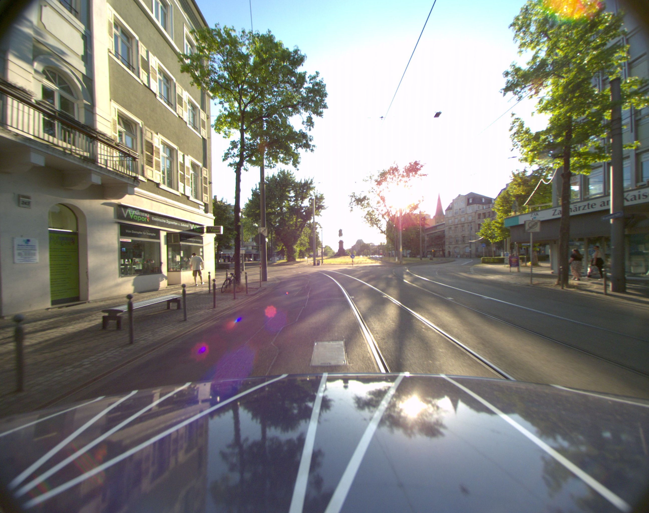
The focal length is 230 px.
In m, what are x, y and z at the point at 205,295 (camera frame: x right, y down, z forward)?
(-5.47, 1.64, 10.37)

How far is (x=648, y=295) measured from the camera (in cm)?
930

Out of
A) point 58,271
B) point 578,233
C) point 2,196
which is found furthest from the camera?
point 578,233

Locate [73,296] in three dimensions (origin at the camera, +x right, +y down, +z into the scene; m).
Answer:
(-8.56, 1.27, 7.74)

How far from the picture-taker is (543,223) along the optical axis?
13.1 meters

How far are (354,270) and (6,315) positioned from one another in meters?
24.7

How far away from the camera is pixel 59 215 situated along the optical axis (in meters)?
7.79

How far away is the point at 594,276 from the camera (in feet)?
36.7

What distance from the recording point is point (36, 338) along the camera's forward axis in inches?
196

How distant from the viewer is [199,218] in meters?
14.6

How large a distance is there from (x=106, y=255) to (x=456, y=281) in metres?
19.3

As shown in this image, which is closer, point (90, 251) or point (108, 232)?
point (90, 251)

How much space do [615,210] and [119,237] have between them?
19.0 m

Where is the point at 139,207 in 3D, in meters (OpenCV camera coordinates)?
(-8.24, -2.27, 10.10)

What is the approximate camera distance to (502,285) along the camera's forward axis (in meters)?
13.4

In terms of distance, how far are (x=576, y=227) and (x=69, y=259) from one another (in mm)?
21867

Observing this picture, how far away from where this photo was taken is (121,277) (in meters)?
9.45

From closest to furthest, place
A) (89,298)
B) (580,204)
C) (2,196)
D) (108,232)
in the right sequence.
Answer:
1. (2,196)
2. (89,298)
3. (108,232)
4. (580,204)

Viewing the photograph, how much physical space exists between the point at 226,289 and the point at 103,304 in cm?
414

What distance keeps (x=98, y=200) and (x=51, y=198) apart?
143 centimetres

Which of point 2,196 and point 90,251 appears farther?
point 90,251

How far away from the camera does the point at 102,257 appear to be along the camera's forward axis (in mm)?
8448

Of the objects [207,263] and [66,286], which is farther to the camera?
[207,263]
